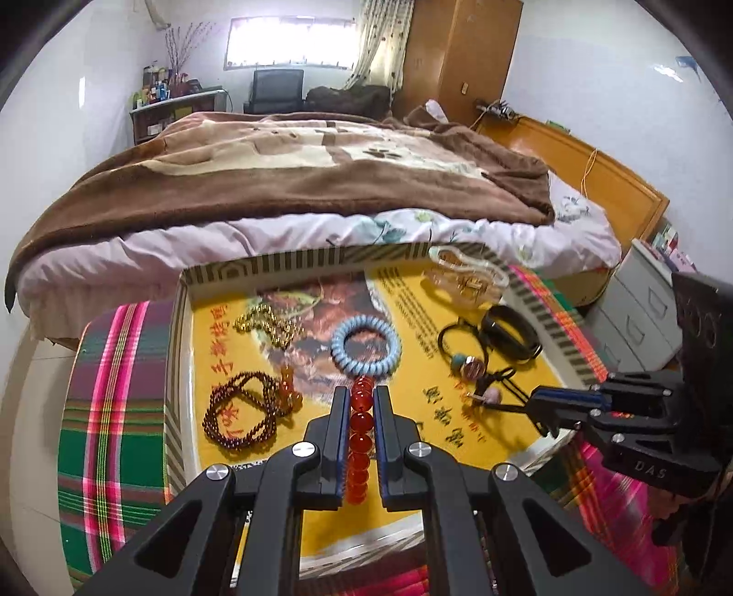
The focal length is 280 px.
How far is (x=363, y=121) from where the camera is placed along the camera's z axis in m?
1.459

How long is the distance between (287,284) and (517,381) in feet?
0.742

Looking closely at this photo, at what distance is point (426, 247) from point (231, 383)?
22.9 cm

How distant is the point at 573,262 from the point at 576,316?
20.35 inches

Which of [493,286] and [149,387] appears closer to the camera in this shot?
[149,387]

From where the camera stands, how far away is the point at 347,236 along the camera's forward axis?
43.7 centimetres

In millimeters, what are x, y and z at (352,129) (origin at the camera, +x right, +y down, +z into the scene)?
(-54, -978, 1205)

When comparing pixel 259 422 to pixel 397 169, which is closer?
pixel 259 422

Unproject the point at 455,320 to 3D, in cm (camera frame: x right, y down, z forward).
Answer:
(8.7, -0.1, 25.5)

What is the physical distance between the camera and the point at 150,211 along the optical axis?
0.361 metres

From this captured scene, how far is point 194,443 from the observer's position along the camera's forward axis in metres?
0.143

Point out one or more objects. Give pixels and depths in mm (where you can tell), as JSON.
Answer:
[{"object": "red bead bracelet", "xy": [358, 436]}, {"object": "gold chain", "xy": [266, 323]}, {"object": "brown blanket", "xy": [298, 170], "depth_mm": 599}, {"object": "tray", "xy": [183, 349], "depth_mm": 177}, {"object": "pale blue coil band", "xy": [365, 346]}, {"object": "dark bead strand", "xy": [238, 417]}]

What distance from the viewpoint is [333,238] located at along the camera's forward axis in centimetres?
43.0

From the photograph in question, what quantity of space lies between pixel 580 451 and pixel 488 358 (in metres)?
0.130

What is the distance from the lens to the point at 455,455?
0.167 meters

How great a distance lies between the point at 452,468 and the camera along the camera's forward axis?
0.212 feet

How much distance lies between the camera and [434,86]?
1.422m

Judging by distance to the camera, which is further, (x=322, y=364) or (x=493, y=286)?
(x=493, y=286)
